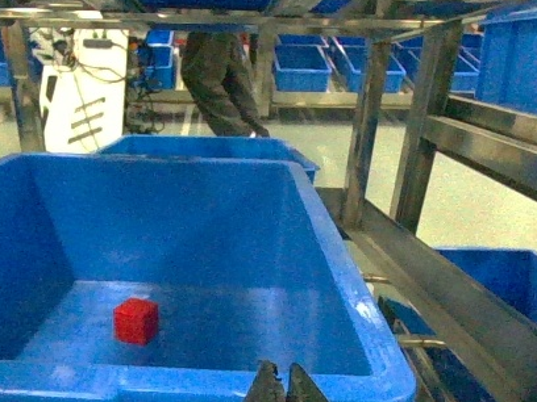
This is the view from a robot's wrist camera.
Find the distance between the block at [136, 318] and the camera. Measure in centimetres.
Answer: 54.4 centimetres
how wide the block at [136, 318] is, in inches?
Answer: 1.9 inches
